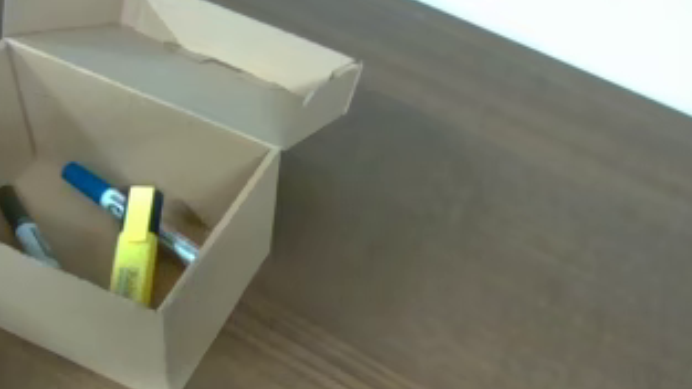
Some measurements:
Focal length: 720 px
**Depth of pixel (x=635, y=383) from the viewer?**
0.467 m

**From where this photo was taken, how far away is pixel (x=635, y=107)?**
0.669 m

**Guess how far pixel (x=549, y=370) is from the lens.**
0.466 m

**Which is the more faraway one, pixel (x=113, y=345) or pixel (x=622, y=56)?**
pixel (x=622, y=56)

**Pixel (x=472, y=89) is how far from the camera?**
0.651 m

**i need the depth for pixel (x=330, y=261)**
0.501 m

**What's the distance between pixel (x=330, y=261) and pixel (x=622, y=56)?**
0.356 m

